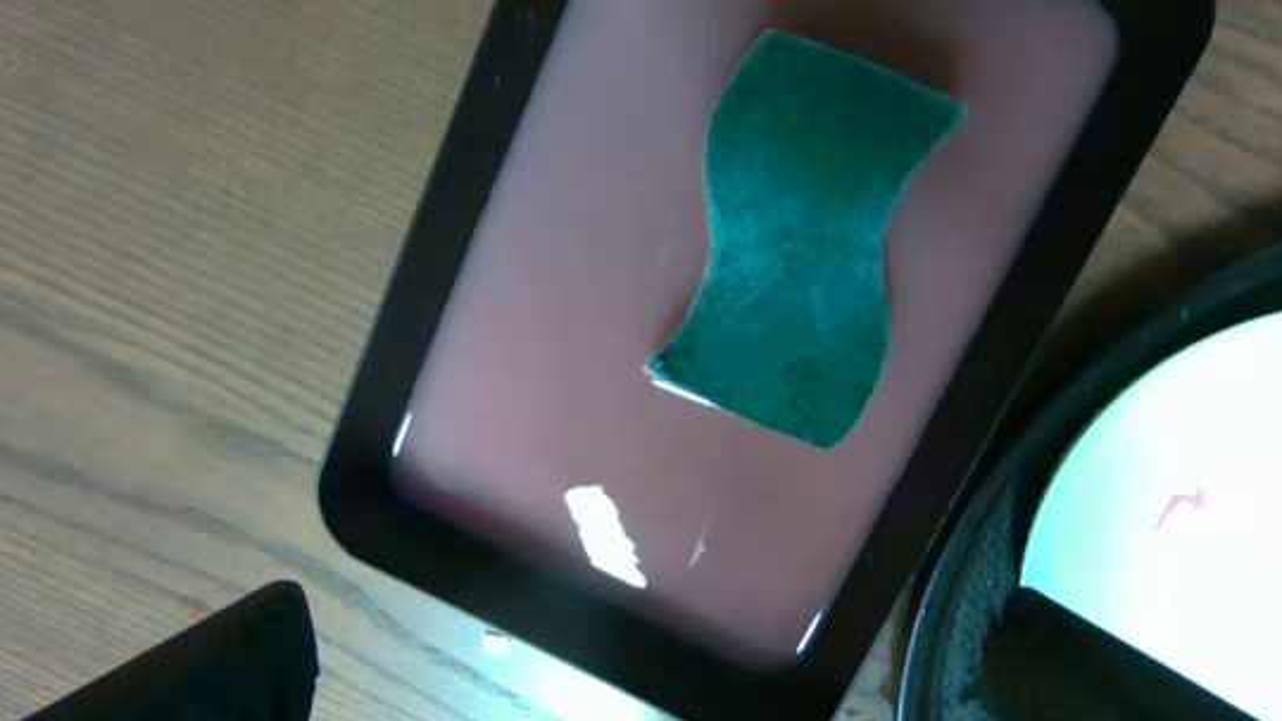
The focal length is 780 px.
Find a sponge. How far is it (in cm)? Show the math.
Position in the image: (809, 236)
Opposite edges: (741, 415), (857, 57)
Size in pixels = √((857 - 741)² + (415 - 57)²) = 376 px
Real size ≈ 11.3 cm
Distance from the camera = focal length · real size / size in pixels = 780 · 11.3 / 376 = 23.4 cm
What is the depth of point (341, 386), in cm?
29.7
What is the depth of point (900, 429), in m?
0.269
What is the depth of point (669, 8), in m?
0.258
